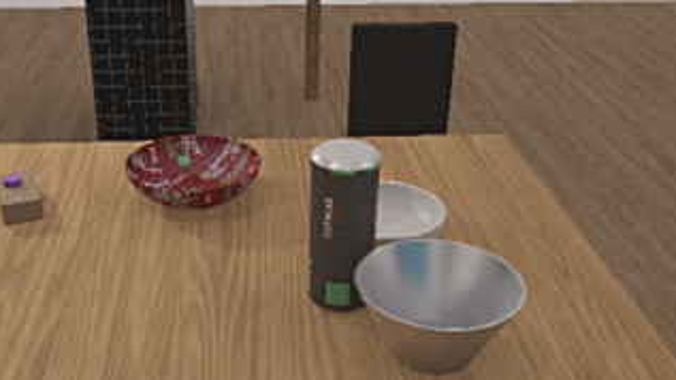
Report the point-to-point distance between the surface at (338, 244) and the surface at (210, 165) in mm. 297
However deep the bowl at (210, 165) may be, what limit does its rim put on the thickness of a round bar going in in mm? 135
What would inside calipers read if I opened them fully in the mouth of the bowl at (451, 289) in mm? 119
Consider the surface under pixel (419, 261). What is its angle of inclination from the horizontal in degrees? 64
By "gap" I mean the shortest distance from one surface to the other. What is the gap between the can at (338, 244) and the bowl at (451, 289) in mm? 7
